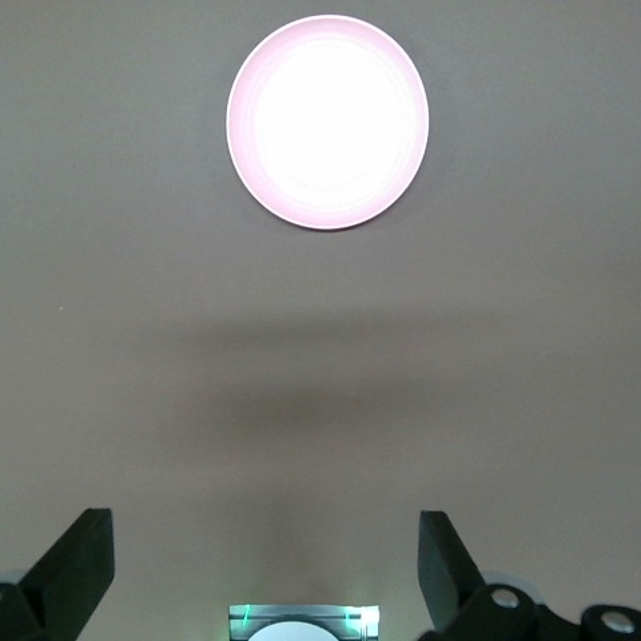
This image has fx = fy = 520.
Relative to the jaws, the side-to-side position of the pink plate at (327, 120) is 1.5 in to the right.
The pink plate at (327, 120) sits 20.4 in from the camera.
On the wrist cam picture, the pink plate at (327, 120) is away from where the fingers aim, vertically, by 9.3 in up.
